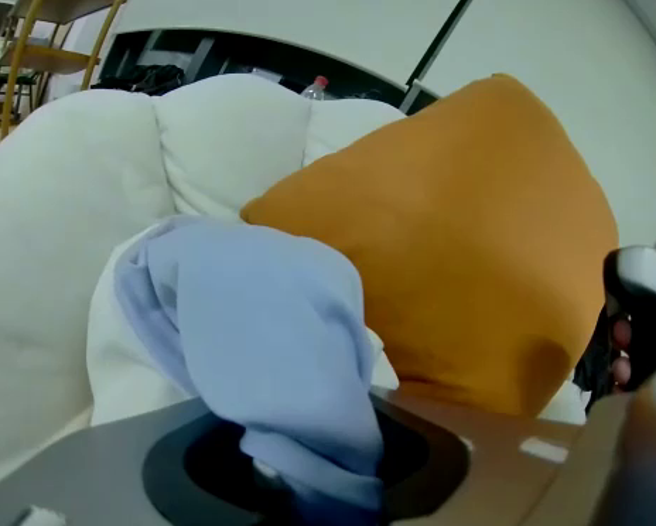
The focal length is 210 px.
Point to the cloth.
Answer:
(265, 335)

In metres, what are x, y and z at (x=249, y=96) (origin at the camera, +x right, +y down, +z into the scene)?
(-0.109, -0.247, 0.264)

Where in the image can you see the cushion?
(471,265)

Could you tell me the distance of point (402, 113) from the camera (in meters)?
0.371

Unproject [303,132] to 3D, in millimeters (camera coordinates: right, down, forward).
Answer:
(-37, -211, 318)

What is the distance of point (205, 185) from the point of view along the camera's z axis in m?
0.227

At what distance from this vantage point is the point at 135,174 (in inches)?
6.68

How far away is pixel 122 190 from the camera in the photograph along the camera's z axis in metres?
0.156

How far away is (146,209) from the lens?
6.97 inches

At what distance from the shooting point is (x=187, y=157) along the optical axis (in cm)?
22.4

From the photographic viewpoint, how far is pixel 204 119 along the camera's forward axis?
0.235m

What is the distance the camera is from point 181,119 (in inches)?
8.71
